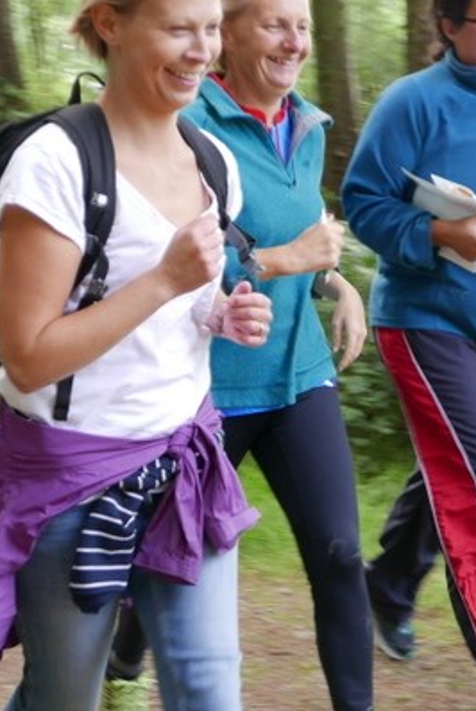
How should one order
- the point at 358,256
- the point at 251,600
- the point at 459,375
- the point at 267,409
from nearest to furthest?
1. the point at 267,409
2. the point at 459,375
3. the point at 251,600
4. the point at 358,256

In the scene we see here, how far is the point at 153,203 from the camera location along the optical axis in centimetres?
302

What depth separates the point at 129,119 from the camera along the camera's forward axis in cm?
307

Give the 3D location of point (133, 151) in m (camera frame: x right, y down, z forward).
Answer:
(-0.20, -0.39, 3.05)

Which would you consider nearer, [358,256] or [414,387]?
[414,387]

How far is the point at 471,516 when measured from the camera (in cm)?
484

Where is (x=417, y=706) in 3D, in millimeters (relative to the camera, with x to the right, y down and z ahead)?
(594, 1157, 5162)

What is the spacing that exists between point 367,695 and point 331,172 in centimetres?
707

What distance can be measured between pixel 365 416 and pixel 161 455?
519 centimetres

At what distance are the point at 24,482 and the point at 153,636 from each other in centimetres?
40

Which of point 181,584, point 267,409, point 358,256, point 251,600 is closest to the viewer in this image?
point 181,584

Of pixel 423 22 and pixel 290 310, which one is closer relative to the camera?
pixel 290 310

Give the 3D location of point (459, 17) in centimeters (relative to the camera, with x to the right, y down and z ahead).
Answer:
(67, -102, 483)

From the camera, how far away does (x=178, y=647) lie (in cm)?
304

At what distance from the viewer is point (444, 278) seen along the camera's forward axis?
487 centimetres

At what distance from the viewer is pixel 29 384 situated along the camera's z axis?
2.92m

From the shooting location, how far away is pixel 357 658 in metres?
4.16

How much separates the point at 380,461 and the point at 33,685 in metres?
4.96

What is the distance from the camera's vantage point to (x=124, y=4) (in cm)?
304

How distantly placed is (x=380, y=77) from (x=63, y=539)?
47.9 ft

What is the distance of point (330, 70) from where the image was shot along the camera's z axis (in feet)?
36.8

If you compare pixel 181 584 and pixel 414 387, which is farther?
pixel 414 387

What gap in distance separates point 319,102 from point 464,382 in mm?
7158
